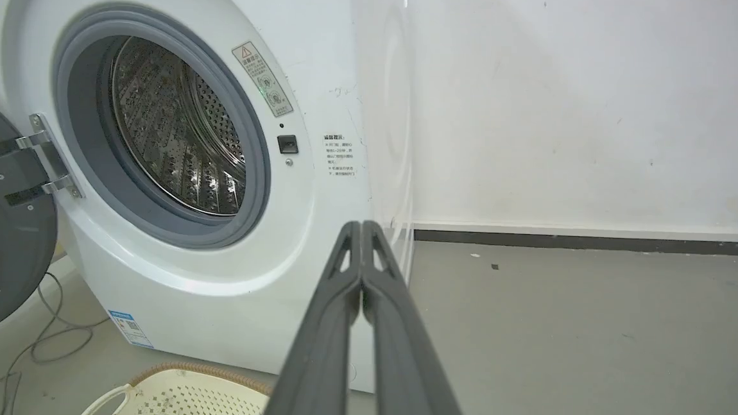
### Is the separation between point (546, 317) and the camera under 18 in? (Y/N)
N.

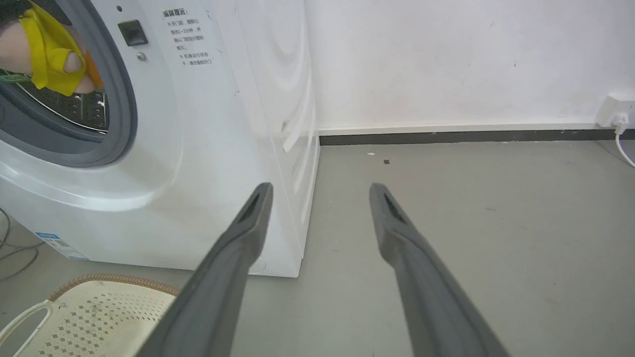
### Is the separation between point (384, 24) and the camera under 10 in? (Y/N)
N.

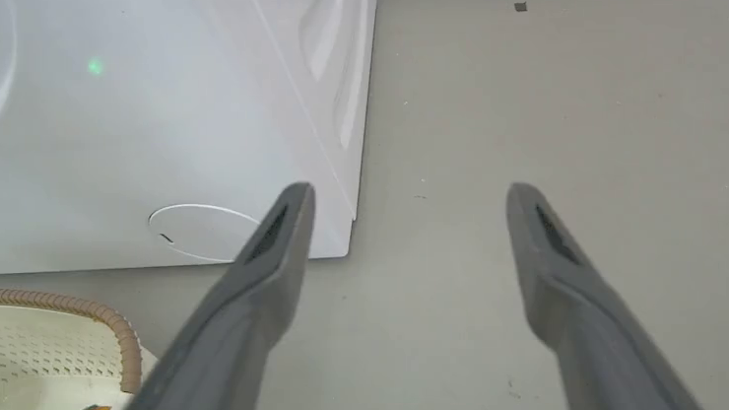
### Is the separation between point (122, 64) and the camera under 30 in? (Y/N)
Y.

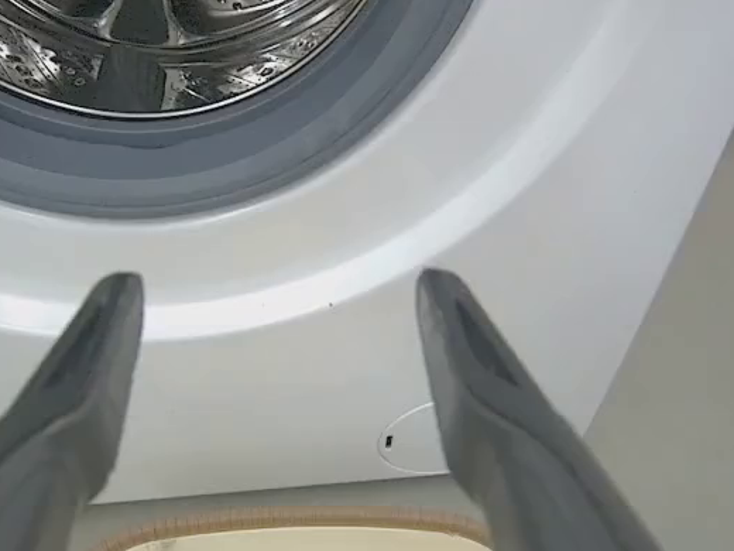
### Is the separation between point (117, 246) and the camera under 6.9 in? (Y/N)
N.

